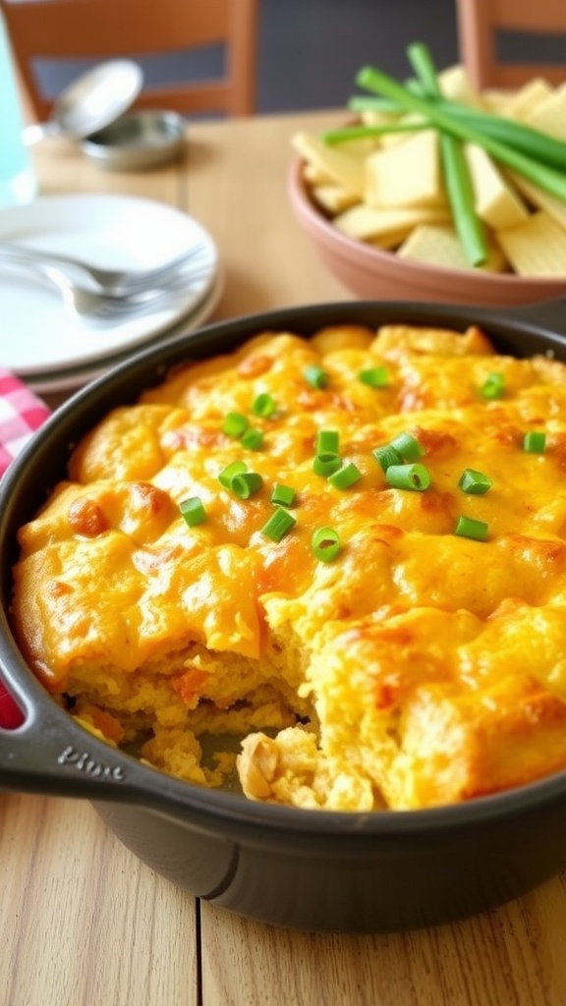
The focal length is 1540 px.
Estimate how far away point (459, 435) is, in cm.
75.7
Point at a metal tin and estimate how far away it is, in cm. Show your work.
Pixel: (137, 140)
Endpoints: (84, 152), (185, 130)
Size in pixels = √((185 - 84)² + (152 - 130)²) = 103 px
Actual size ≈ 7.8 cm
Distance from the camera = focal length × actual size / size in pixels = 1540 × 7.8 / 103 = 116.6 cm
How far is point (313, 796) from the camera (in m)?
0.677
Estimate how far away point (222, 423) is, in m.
0.790
